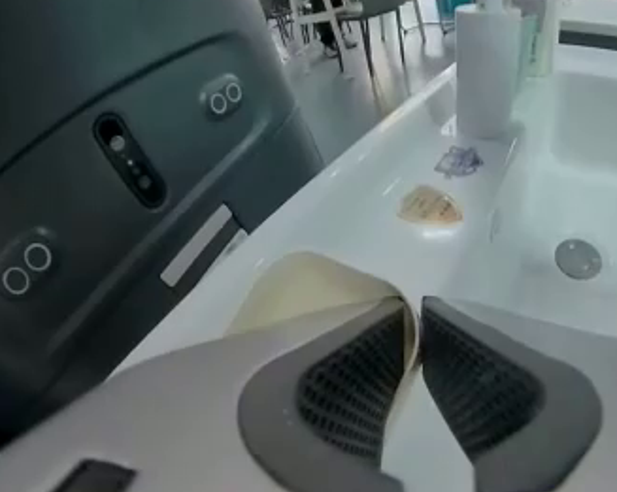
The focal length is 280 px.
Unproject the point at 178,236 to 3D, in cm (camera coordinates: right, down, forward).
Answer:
(-12.4, -0.5, 28.5)

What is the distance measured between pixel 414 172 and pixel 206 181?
0.671ft

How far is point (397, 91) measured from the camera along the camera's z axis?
4.877 ft

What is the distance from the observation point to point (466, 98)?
19.2cm

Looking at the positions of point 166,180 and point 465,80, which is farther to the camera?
point 166,180

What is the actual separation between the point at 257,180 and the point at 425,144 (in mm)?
203

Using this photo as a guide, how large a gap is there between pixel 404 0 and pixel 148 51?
1852mm

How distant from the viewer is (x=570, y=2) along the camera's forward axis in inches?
18.12

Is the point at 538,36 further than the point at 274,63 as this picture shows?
No

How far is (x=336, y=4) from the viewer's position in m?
1.54

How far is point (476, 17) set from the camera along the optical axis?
13.8 cm

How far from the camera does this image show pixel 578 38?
370 mm

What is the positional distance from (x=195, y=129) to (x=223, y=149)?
0.04 meters

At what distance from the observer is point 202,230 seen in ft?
1.00

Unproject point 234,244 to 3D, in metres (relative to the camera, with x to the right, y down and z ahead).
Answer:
(-0.081, -0.001, 0.334)

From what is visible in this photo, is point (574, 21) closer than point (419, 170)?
No

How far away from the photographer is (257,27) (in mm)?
293

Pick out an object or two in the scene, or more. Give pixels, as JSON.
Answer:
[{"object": "large dark grey machine", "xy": [6, 29]}]
